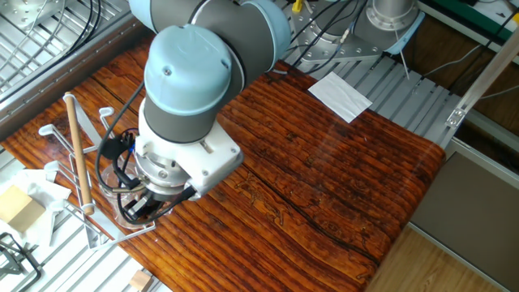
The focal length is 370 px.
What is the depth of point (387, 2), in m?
0.77
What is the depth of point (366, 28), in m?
0.90
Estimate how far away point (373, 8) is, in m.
0.83
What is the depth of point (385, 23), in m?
0.84
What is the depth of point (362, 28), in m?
0.91
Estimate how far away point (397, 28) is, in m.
0.84
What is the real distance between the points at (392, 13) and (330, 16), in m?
0.19
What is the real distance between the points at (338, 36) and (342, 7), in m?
0.09
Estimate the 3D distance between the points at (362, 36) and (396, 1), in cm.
18.5
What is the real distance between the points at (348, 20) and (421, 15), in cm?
16.5
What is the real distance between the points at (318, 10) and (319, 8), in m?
0.008
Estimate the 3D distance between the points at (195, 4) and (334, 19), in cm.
62.0
